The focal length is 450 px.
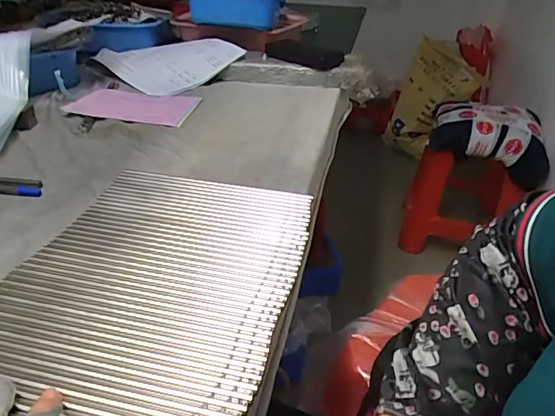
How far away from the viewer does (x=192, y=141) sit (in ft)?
2.026

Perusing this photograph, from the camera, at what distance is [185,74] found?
0.831 metres

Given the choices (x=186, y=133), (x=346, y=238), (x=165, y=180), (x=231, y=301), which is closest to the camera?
(x=231, y=301)

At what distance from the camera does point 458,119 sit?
139.3 centimetres

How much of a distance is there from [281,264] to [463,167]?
1148 millimetres

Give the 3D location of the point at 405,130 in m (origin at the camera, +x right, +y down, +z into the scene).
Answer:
(0.593, -0.360, 2.080)

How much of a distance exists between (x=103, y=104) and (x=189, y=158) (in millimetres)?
234

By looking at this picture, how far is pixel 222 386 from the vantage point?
0.293 metres

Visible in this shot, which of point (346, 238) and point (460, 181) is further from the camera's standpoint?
point (346, 238)

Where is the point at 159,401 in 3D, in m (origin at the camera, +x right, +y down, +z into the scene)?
(-0.073, 0.121, 0.283)

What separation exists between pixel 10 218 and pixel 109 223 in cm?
10.3

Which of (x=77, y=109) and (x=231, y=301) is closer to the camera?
(x=231, y=301)

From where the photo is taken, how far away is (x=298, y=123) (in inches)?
28.44

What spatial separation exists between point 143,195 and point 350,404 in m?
0.409

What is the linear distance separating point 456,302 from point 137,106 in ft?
1.937

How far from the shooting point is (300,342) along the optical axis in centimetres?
108.8

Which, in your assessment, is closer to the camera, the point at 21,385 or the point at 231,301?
the point at 21,385

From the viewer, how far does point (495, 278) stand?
305 millimetres

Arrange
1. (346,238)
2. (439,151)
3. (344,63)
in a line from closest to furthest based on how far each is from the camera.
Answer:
(344,63) < (439,151) < (346,238)

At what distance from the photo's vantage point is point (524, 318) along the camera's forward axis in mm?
297

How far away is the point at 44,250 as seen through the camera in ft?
1.343

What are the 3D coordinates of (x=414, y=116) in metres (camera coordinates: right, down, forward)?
(0.628, -0.418, 2.046)

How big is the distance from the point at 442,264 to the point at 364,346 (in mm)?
967
